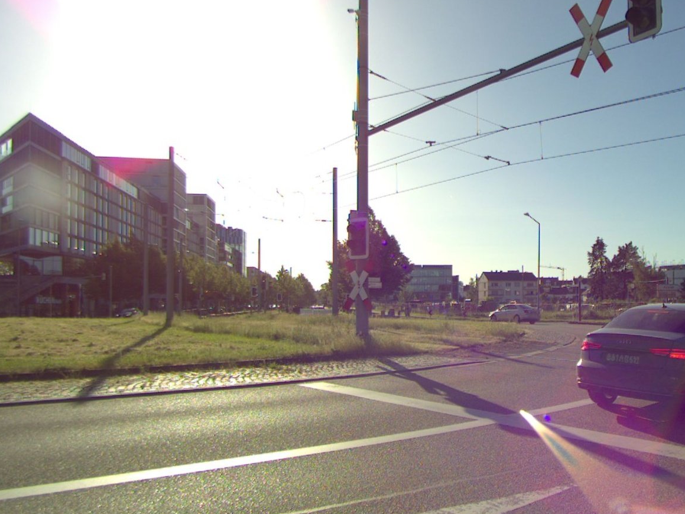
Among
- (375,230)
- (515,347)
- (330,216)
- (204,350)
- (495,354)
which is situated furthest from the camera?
(375,230)

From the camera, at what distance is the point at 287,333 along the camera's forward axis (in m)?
17.2

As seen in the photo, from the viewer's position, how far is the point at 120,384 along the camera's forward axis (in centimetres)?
926

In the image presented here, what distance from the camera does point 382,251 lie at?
77.8 meters

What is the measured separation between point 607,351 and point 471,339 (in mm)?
10563

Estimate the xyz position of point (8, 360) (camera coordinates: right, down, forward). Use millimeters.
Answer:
(-5625, 1722, 10808)

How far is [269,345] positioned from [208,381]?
3994mm

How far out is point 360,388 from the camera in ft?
28.8

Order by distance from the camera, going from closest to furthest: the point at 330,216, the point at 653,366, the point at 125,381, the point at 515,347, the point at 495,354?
the point at 653,366
the point at 125,381
the point at 495,354
the point at 515,347
the point at 330,216

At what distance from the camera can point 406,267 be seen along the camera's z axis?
260ft

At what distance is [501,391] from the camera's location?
8.41 m

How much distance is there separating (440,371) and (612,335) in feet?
15.4

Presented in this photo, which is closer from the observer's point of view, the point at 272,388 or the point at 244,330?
the point at 272,388

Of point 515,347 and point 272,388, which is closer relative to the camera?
point 272,388

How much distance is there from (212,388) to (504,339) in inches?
436

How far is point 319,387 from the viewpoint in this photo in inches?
363

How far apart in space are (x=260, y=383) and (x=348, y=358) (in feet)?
10.3

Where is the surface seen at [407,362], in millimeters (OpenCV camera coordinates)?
(1326, 2063, 11637)

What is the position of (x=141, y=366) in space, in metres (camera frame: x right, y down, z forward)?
(-3.52, 1.89, 10.92)

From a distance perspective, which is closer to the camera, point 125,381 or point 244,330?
point 125,381

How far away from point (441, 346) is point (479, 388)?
647cm

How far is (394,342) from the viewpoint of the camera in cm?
1444

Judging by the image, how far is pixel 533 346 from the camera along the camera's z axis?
15198 mm
